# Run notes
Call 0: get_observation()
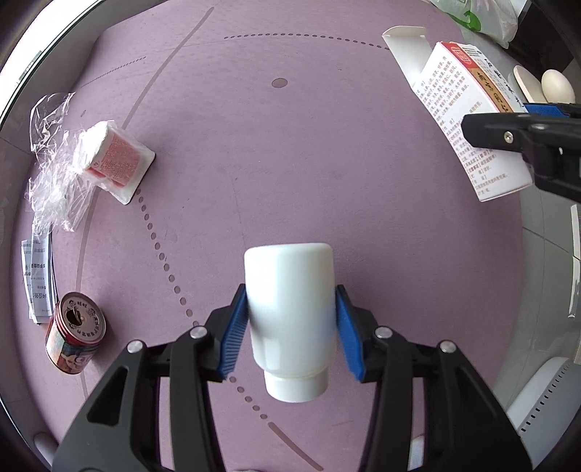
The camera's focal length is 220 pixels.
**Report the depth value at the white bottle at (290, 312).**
3.6 inches

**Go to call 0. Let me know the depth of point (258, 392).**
5.7 inches

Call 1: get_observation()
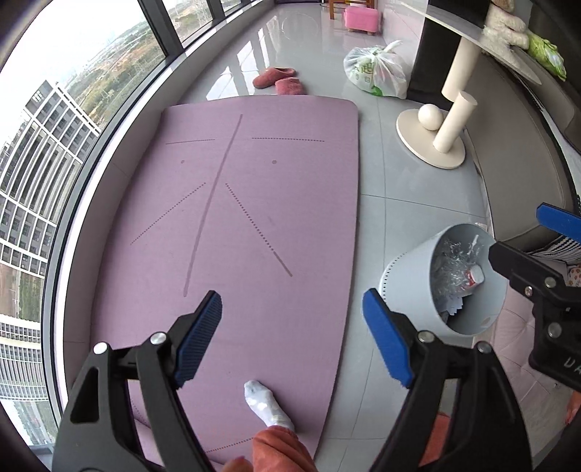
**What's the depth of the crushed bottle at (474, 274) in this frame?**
14.7 inches

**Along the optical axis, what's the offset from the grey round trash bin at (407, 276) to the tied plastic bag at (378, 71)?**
12.1 inches

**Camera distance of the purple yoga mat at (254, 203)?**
27.6 inches

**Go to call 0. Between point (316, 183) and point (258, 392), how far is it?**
6.9 inches

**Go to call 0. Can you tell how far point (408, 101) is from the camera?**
7.0 inches

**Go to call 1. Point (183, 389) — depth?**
20.6 inches

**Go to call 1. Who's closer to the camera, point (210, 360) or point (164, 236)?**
point (210, 360)

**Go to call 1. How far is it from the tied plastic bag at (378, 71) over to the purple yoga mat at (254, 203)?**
30.9 inches

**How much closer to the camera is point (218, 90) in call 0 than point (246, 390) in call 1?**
11.8 inches

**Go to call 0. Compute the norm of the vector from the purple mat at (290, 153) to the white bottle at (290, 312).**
5.2 inches

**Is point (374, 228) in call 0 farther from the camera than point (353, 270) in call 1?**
no

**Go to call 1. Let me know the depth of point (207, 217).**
27.7 inches

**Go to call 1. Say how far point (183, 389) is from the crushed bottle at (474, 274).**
34.4 inches

